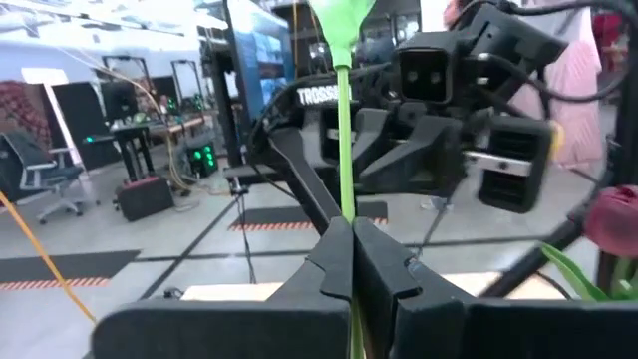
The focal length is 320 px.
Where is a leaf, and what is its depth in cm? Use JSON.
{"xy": [585, 289], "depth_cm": 24.4}
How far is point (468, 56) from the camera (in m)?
0.24
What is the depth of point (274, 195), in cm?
373.9
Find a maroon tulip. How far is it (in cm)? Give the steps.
Pixel: (612, 217)
Endpoints: (611, 187), (611, 253)
Apparent span = 253 - 187 = 66 px
Actual span ≈ 4.1 cm
Distance = focal length × actual span / apparent span = 320 × 4.1 / 66 = 19.9 cm
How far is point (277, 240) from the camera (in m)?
2.71
